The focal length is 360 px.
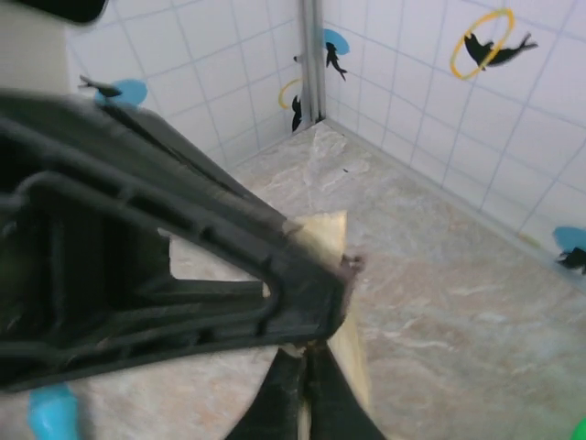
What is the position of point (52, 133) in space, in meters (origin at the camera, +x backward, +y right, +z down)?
(-0.064, -0.044, -0.016)

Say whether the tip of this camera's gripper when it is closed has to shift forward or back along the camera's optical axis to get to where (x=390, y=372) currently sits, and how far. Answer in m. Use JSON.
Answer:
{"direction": "forward", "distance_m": 0.346}

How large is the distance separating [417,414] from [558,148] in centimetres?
37.6

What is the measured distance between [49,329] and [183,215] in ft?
0.142

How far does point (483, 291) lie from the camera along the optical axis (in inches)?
19.64

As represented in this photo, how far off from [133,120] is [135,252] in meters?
0.038

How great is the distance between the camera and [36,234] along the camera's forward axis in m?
0.072

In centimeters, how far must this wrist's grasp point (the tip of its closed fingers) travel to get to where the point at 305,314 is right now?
3.0

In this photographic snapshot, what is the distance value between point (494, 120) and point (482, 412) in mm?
382

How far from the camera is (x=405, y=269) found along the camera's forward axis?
1.750ft

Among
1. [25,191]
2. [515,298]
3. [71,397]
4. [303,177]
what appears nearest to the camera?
[25,191]

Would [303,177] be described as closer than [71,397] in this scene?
No

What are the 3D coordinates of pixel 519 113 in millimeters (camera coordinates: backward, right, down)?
(-474, 298, -143)

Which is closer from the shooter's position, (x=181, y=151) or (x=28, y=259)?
(x=28, y=259)

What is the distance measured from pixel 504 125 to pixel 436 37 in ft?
0.524

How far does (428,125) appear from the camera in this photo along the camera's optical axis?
0.607 m

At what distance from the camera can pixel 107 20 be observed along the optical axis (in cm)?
49.1

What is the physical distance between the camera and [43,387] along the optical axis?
0.246ft

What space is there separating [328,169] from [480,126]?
27.0 cm

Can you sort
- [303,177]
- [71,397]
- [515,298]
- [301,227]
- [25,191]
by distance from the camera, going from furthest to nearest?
[303,177] → [515,298] → [71,397] → [301,227] → [25,191]

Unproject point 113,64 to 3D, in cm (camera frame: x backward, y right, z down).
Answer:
(-52.5, -27.2, -23.1)

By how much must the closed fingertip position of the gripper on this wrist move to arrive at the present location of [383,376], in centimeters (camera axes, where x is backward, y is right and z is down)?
(-34.4, 10.5, 15.7)

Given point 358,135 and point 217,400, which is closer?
point 217,400

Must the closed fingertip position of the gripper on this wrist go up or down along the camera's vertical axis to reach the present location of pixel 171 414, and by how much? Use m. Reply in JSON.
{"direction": "down", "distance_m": 0.201}

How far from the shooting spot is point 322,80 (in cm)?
76.7

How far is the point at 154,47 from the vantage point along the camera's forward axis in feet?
1.796

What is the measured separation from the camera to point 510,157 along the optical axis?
518 mm
